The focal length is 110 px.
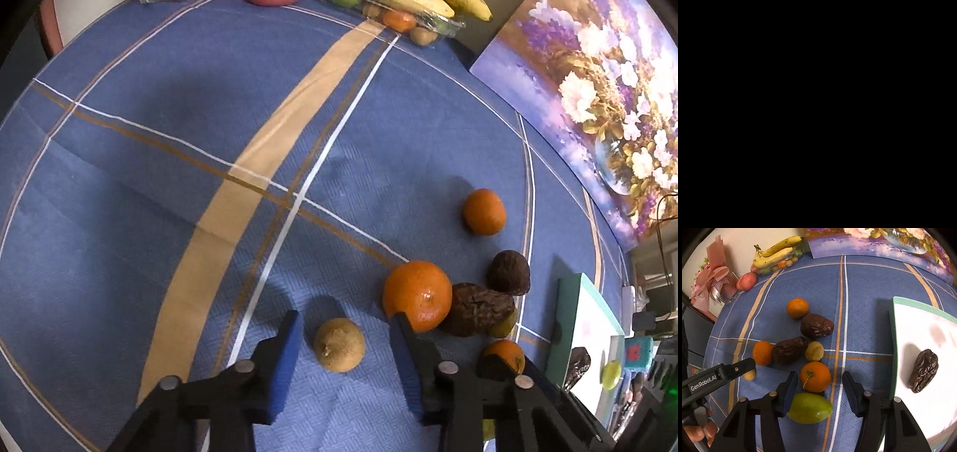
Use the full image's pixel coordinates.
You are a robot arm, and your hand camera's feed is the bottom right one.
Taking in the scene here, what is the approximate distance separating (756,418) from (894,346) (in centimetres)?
24.0

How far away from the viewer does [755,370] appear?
15.8 cm

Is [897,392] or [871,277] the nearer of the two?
[897,392]

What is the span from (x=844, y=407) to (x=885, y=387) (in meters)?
0.057

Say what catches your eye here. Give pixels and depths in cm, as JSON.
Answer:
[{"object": "mandarin", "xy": [815, 377], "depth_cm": 10.5}]

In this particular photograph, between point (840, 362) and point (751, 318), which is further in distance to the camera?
point (751, 318)

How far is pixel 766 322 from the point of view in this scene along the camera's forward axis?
0.193 m

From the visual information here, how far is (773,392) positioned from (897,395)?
0.136m

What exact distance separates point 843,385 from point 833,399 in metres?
0.023

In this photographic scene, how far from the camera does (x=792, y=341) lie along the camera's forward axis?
12.9 cm

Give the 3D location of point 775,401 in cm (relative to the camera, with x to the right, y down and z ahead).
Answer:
(-3.3, 4.2, 6.8)

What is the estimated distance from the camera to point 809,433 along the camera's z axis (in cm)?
10.6

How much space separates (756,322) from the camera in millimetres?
205

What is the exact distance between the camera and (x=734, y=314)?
0.270 metres

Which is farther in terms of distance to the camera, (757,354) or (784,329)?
(784,329)

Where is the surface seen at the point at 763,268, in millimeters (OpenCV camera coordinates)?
(-197, -278, 262)

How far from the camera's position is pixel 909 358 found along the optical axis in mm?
102

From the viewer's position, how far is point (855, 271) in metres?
0.178
